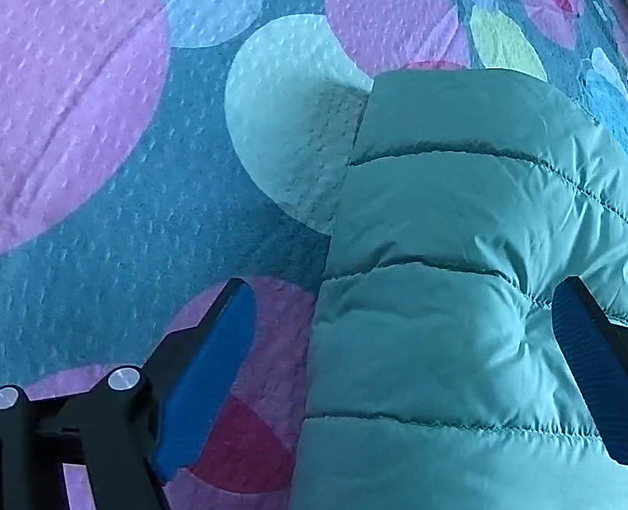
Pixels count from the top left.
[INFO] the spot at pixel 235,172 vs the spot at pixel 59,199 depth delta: 4.0 cm
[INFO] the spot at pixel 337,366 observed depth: 15.0 cm
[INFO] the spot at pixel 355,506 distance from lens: 11.9 cm
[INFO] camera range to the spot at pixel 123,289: 14.6 cm
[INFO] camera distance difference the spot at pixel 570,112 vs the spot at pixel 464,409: 5.0 cm
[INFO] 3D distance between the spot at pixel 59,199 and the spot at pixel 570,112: 20.9 cm
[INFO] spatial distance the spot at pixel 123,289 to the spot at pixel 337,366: 7.5 cm
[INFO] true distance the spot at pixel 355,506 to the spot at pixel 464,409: 4.3 cm
